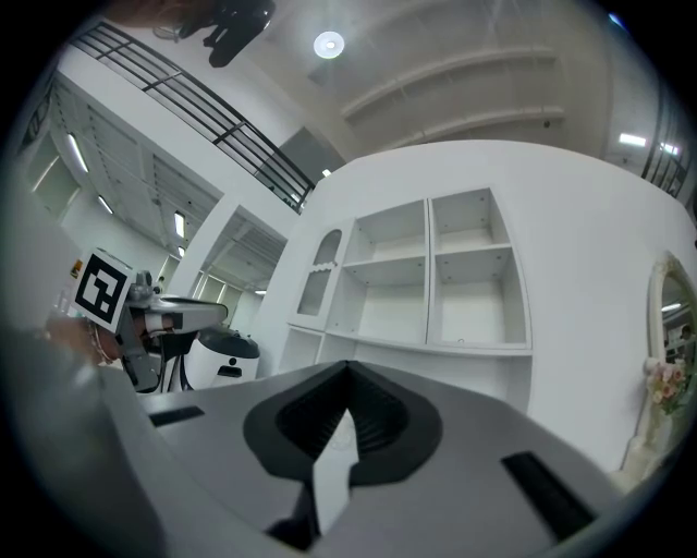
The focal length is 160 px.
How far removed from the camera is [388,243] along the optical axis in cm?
101.0

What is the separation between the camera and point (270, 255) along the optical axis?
2.95m

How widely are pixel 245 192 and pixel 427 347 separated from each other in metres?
2.31

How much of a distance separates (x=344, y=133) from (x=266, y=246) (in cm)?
379.6

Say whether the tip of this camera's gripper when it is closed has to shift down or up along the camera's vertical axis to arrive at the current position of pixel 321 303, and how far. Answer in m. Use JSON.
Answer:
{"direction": "down", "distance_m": 0.057}

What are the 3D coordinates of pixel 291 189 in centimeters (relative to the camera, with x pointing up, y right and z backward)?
(149.0, -101.1, -240.0)

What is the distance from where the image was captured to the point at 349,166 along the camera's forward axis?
7.212 feet

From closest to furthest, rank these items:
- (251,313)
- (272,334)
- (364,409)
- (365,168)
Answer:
(364,409), (272,334), (365,168), (251,313)

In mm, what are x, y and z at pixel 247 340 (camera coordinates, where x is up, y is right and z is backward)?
(-434, -745, -1006)

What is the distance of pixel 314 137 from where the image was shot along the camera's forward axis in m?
3.09

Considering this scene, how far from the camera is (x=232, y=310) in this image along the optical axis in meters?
5.41

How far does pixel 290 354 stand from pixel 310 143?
4450mm

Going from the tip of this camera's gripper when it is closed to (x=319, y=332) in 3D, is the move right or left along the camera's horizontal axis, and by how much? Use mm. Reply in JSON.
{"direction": "left", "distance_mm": 137}

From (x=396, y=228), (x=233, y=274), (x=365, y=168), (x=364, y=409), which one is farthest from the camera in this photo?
(x=233, y=274)

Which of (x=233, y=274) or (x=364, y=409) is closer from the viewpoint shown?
(x=364, y=409)

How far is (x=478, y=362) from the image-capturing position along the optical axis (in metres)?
0.49

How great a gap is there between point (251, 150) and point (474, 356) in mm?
3295

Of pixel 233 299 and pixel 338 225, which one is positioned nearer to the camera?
pixel 338 225

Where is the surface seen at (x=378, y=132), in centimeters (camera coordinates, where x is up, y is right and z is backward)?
(409.5, 71.4, -361.7)

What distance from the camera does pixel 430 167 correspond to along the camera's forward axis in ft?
3.64

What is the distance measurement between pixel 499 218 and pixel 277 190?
2691 mm

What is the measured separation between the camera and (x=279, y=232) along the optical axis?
79.19 inches

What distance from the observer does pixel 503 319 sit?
493 mm

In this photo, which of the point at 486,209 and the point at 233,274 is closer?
the point at 486,209

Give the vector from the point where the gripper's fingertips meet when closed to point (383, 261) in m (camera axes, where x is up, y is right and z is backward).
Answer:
(0.129, 0.134, -0.552)

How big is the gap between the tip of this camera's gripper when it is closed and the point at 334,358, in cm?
66.5

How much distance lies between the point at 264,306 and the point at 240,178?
159.3 cm
